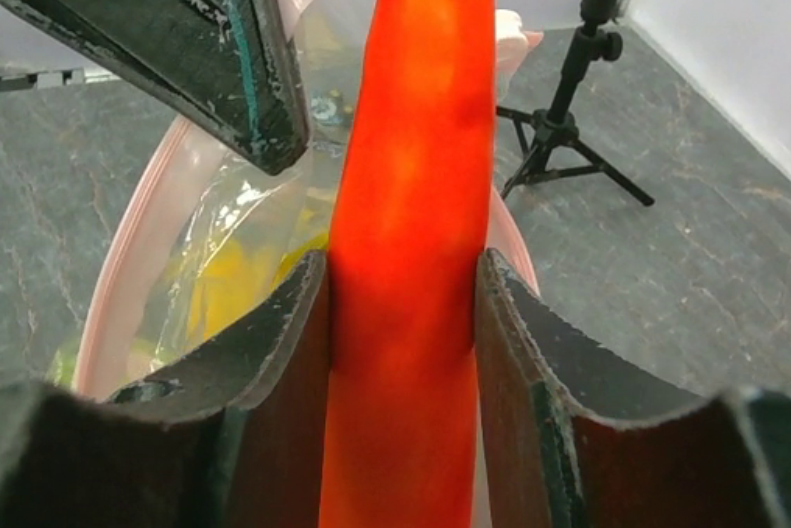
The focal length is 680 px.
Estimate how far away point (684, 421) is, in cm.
4.2
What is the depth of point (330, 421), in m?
0.131
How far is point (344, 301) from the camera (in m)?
0.132
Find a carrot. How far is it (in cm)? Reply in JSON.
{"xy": [413, 203], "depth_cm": 13.0}
